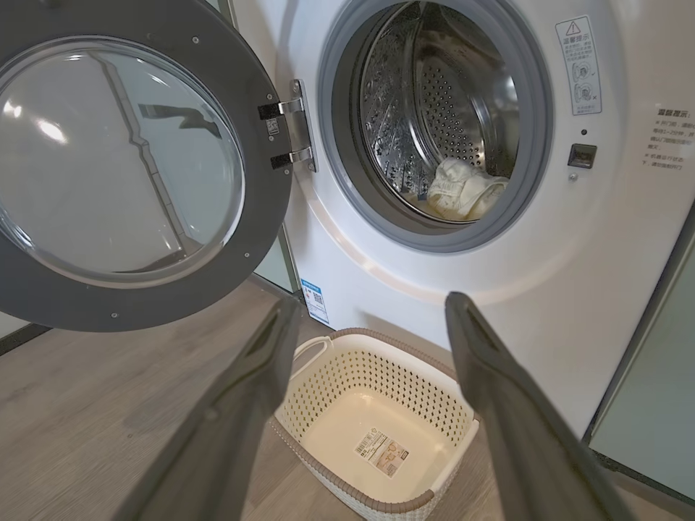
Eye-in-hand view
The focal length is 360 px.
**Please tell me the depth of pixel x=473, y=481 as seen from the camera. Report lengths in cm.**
54.8

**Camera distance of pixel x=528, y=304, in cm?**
43.0

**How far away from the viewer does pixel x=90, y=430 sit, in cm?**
74.2

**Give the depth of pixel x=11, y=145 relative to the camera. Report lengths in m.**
0.392

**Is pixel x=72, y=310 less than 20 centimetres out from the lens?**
no

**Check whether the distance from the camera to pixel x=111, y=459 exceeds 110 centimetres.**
no

